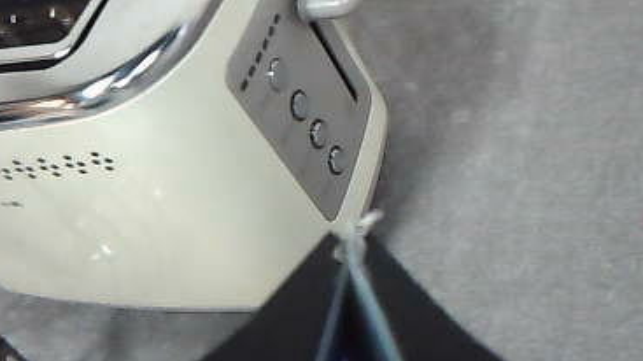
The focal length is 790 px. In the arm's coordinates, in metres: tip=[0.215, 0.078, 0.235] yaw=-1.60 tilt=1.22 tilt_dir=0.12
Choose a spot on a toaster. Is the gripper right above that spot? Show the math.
Toaster: at (100, 83)
Where the gripper would land: below the picture
Error right in the picture: about -0.116 m
Error up in the picture: about 0.128 m
Picture right, in the arm's axes = (cos(yaw), sin(yaw)) = (cos(-1.60), sin(-1.60)) = (-0.029, -1.000)
Picture up, in the arm's axes = (-sin(yaw), cos(yaw)) = (1.000, -0.029)
Move = error right * picture right + error up * picture up = -0.116 * (-0.029, -1.000) + 0.128 * (1.000, -0.029) = (0.131, 0.112) m
New position = tip + move = (0.215, 0.078) + (0.131, 0.112) = (0.346, 0.190) m
Distance to move = sqrt(0.131^2 + 0.112^2) = 0.172 m
Lined up (within 0.02 m)? 0.172 >= 0.02, so no
